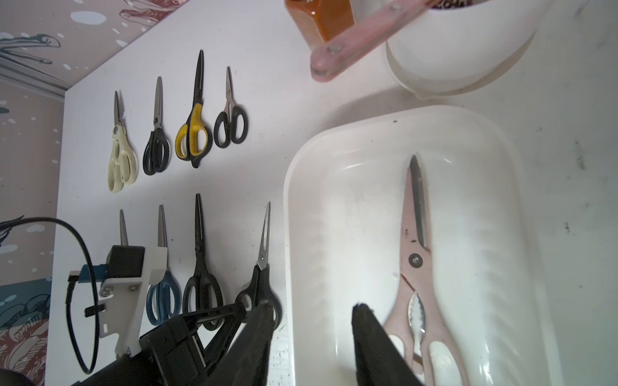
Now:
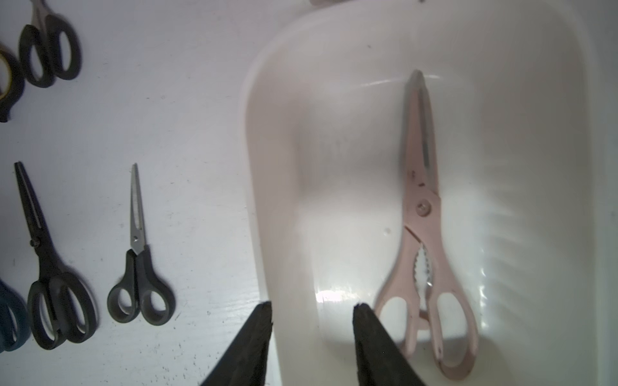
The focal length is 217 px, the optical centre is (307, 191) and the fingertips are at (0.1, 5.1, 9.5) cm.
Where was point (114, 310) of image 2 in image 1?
[240, 310]
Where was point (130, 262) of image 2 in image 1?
[255, 275]
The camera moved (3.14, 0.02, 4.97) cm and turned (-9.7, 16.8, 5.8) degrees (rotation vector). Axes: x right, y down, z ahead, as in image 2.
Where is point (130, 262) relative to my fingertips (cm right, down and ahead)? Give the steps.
Match in image 1: (255, 275)
Lens distortion: small
Without the rotation = (255, 275) rotated by (9.7, -16.8, -5.8) degrees = (194, 250)
Parallax in x = 194 − 130 = 64 px
Pixels from centre = 194 − 307 = -113 px
Depth = (focal length × move right − pixels from centre × move ahead) / parallax = (217 × 3.14 − (-113) × 4.97) / 64 = (681.38 − (-561.61)) / 64 = 1242.99 / 64 = 19.4 cm
Right of the camera ≈ -15.9 cm
Down from the camera ≈ 6.0 cm
From the fingertips = (right, down, depth) − fingertips = (-15.9, 6.0, 19.4) − (0.1, 5.1, 9.5) = (-16.0, 0.9, 9.9) cm
Is that point where the fingertips would close? no
